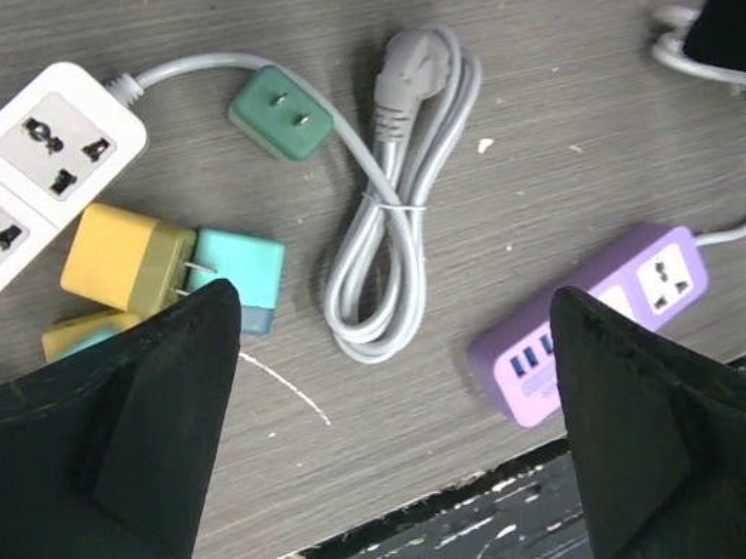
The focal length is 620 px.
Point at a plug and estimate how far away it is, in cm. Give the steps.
Location: (132, 250)
Edge pixels: (114, 307), (143, 216)
Apparent size = sqrt((143 - 114)**2 + (307 - 216)**2) = 96 px
True size ~ 4.0 cm
Distance from the camera = focal length * true size / apparent size = 620 * 4.0 / 96 = 25.8 cm
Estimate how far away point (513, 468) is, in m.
0.38
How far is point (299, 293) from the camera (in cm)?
32.4
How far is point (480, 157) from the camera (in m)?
0.36
